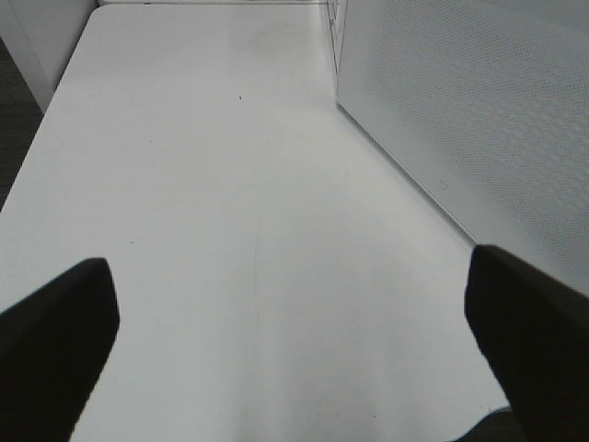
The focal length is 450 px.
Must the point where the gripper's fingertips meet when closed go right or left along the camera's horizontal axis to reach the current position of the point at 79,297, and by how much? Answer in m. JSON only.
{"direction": "left", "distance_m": 0.048}

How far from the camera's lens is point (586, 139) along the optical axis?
290mm

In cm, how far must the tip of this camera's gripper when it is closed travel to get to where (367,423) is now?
26.2

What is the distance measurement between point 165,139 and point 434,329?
1.154ft

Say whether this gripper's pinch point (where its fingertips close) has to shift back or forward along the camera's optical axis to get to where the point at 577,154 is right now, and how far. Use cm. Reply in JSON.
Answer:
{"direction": "forward", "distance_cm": 17.8}

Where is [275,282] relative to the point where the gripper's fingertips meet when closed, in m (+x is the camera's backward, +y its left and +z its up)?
(-0.291, 0.016, -0.042)

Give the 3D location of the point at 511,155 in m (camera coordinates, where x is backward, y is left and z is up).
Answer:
(-0.348, -0.166, 0.035)

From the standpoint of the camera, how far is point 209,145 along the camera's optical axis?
1.713 ft

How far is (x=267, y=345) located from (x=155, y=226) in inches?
6.54

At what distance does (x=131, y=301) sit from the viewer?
0.400 metres

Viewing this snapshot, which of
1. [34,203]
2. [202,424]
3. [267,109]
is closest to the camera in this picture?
[202,424]

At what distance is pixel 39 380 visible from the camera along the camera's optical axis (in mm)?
88

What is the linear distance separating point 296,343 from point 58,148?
1.149ft

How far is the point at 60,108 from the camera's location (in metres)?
0.560

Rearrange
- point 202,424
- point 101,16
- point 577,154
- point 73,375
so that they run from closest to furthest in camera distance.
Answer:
point 73,375
point 577,154
point 202,424
point 101,16

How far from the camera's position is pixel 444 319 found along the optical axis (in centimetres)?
39.1

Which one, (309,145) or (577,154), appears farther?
(309,145)

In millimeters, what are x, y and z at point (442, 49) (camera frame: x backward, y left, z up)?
(-371, -121, 123)

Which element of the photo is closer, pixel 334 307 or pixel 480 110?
pixel 480 110

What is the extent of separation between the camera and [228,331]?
382mm

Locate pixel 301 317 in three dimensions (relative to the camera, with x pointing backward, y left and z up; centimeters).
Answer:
(-39.1, -0.7, -10.0)

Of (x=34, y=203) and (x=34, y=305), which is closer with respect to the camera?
(x=34, y=305)

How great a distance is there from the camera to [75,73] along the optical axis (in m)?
0.604

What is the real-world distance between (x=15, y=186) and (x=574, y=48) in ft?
1.673

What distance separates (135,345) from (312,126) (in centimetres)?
30.6

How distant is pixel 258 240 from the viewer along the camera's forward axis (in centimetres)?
44.0

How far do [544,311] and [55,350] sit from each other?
0.099 metres
